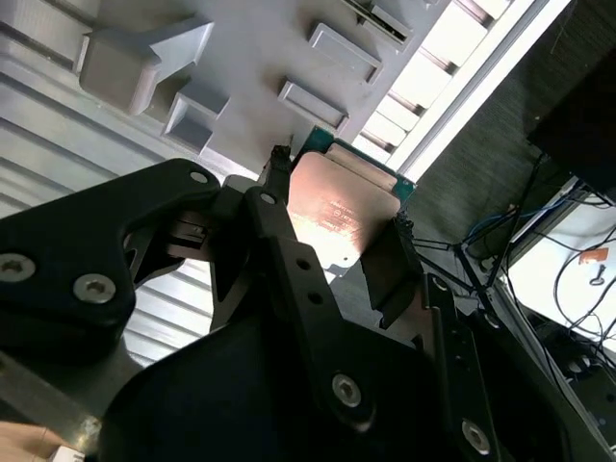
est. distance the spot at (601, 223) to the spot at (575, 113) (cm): 39
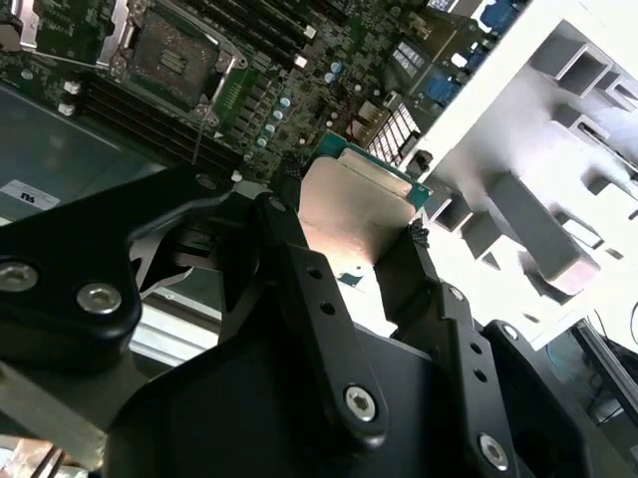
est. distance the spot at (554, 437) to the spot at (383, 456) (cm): 5
